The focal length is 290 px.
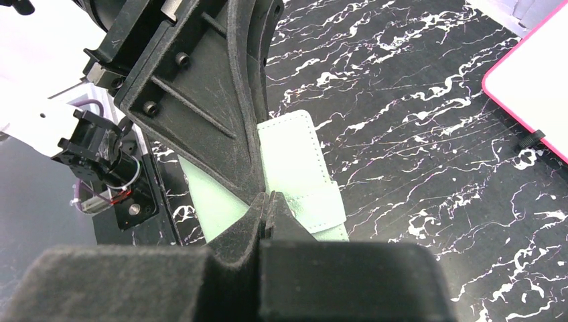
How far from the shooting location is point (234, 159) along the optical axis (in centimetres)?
14.8

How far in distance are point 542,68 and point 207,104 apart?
19.61 inches

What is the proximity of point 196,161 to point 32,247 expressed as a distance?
0.541 meters

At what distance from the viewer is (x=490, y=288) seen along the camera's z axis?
364 millimetres

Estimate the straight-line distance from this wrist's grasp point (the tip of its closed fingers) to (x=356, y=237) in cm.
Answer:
30.3

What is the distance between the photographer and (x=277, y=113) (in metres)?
0.537

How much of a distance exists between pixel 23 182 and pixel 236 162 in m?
0.640

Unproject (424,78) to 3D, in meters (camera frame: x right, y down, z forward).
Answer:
(0.254, -0.156, 0.525)

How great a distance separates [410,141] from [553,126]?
0.187 meters

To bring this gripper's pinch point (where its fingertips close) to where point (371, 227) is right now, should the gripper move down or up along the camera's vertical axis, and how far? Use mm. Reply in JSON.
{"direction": "down", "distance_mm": 74}

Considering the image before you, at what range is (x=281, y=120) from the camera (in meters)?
0.150

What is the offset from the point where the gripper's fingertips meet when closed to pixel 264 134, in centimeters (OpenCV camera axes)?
(-0.3, -3.3, 0.2)

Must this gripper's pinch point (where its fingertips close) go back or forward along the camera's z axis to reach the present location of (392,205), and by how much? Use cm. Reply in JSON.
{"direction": "forward", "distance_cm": 28.1}

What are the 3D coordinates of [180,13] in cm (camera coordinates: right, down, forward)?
(-4.8, -7.0, 13.4)

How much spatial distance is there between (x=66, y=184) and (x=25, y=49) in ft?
0.923

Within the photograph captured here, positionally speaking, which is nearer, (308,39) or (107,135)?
(107,135)

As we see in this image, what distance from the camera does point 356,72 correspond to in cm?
55.5

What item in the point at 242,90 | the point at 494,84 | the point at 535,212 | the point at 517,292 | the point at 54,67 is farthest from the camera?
the point at 54,67

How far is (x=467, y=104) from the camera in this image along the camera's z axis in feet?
1.597

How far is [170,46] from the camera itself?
13.4 cm

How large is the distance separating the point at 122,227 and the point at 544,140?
2.171 ft

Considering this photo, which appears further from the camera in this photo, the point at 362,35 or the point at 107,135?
the point at 362,35

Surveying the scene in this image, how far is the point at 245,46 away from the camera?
142mm

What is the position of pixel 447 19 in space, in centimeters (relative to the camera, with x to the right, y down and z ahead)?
(32.8, -29.1, 58.0)

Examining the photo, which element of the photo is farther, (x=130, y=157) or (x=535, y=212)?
(x=130, y=157)

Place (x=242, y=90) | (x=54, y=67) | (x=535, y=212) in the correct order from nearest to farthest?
(x=242, y=90)
(x=535, y=212)
(x=54, y=67)

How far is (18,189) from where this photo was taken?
0.555 meters
